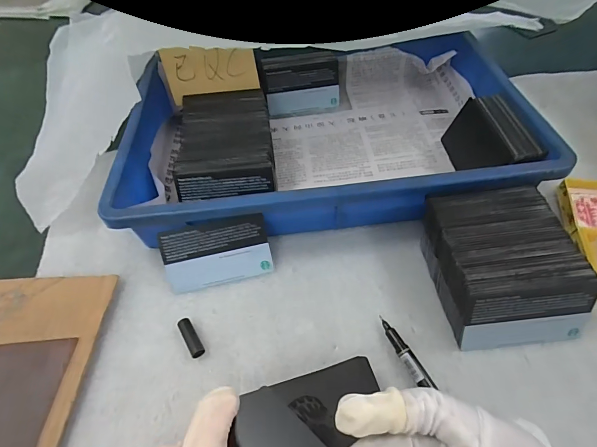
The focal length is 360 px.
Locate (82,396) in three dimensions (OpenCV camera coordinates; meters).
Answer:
(-0.150, 0.120, 0.247)

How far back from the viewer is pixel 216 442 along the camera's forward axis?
5.89 inches

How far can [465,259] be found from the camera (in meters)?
0.24

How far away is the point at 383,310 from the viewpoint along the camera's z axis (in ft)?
0.91

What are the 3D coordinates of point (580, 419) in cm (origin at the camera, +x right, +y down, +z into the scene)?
(18.0, 12.5, 22.8)

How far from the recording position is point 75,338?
10.66 inches

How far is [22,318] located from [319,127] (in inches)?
13.16

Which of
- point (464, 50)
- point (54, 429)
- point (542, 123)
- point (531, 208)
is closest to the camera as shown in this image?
point (54, 429)

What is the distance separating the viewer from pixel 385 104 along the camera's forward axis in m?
0.42

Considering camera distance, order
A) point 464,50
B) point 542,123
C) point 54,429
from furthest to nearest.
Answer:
point 464,50
point 542,123
point 54,429

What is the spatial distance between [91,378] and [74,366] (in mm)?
16

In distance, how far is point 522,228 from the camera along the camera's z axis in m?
0.26

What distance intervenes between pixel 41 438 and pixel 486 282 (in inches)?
12.05

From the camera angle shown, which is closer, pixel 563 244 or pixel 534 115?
pixel 563 244

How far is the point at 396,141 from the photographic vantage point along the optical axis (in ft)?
1.25

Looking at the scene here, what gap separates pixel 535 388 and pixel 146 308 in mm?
290

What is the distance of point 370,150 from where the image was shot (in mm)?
380

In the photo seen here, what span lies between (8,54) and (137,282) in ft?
1.92

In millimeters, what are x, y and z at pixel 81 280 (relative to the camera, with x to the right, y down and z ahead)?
(-181, 47, 297)

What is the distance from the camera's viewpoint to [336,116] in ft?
1.39

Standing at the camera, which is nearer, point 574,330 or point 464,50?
point 574,330

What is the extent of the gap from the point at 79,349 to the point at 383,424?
227 millimetres
